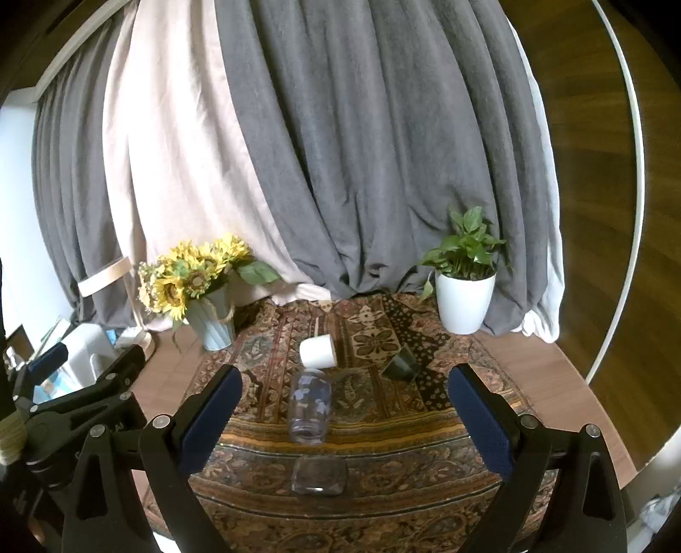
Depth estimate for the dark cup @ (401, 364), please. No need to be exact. approx. 17 inches
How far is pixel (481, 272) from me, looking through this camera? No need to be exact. approx. 19 inches
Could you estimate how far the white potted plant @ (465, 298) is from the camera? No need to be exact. approx. 20 inches
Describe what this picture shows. A robot gripper's view of a table covered with a patterned cloth, holding a few cups and clear containers, with flowers and a potted plant in front of curtains.
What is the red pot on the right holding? The pot is white; it holds a leafy green plant.
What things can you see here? Curtains, yellow flowers, potted plant, cups, clear containers, patterned cloth, gripper arms
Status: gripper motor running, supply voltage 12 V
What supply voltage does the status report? The reported supply voltage is 12 V.
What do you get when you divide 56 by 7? Dividing 56 by 7 gives 8.
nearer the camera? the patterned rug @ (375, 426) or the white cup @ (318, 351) the patterned rug
